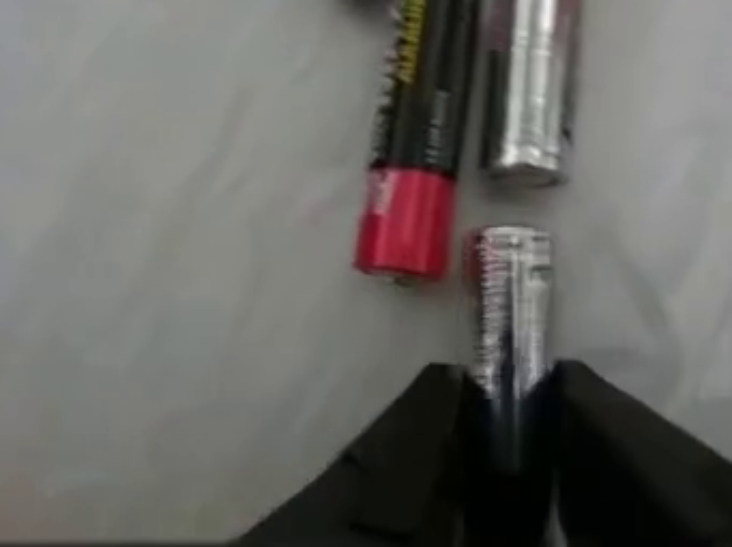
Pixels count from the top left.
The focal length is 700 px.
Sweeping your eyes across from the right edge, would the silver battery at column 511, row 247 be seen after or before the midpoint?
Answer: before
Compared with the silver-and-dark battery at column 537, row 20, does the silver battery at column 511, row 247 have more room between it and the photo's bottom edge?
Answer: no
